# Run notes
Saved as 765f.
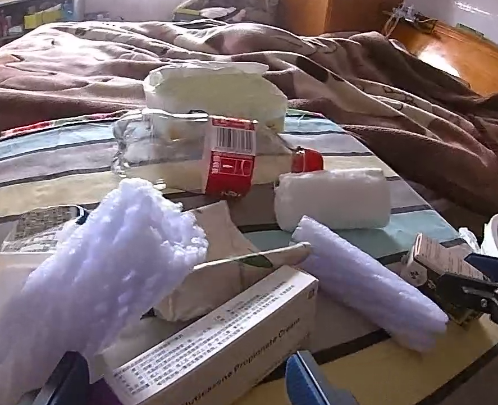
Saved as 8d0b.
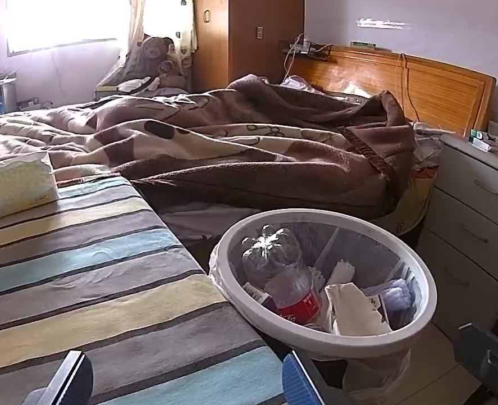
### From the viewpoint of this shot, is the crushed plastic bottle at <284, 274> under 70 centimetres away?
Yep.

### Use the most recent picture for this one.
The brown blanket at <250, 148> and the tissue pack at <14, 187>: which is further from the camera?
brown blanket

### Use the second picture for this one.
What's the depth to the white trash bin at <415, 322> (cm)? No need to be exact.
27

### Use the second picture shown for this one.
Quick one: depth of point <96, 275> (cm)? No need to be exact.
30

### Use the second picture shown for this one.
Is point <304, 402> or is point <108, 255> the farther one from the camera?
point <108, 255>

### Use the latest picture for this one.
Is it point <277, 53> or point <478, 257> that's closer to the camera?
point <478, 257>

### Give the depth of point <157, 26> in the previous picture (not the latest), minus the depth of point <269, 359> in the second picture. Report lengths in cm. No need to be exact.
92

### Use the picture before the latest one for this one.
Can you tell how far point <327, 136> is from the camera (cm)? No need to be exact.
42

